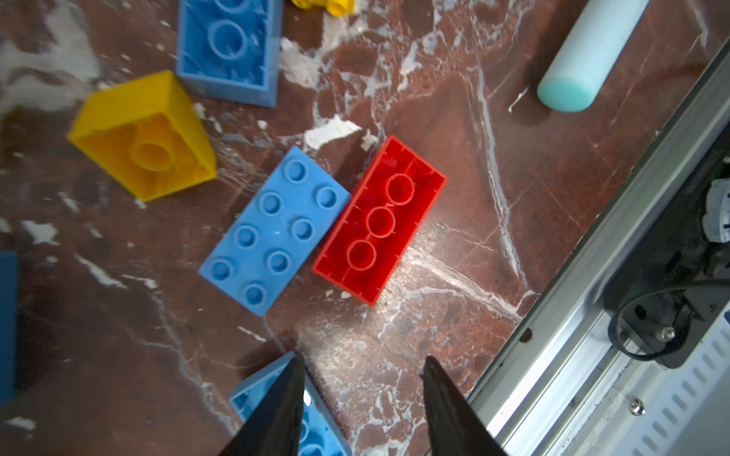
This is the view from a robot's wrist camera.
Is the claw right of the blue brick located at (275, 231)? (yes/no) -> Yes.
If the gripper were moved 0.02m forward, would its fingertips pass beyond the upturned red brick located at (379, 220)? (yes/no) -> No.
